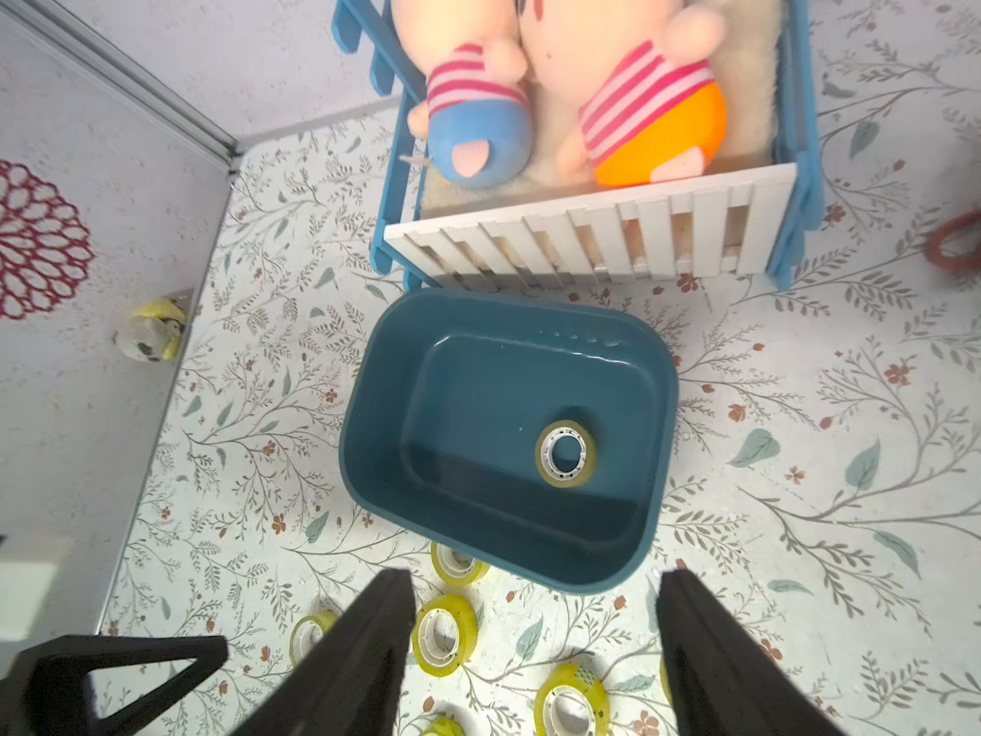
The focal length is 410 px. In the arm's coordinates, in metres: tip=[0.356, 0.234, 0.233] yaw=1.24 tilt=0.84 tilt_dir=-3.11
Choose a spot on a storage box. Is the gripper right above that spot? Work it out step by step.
Storage box: pixel (479, 408)
Where the gripper would land: (635, 542)
Gap right in the picture ≈ -0.137 m
Gap up in the picture ≈ 0.093 m
Picture right, in the arm's axes = (cos(yaw), sin(yaw)) = (cos(1.24), sin(1.24)) = (0.325, 0.946)
Picture up, in the arm's axes = (-sin(yaw), cos(yaw)) = (-0.946, 0.325)
Move = gap right × picture right + gap up × picture up = -0.137 × (0.325, 0.946) + 0.093 × (-0.946, 0.325) = (-0.133, -0.099) m
New position = tip + move = (0.356, 0.234) + (-0.133, -0.099) = (0.223, 0.135) m
Distance to move = √((-0.133)² + (-0.099)²) = 0.166 m
Lined up (within 0.02 m)? 0.166 ≥ 0.02, so no
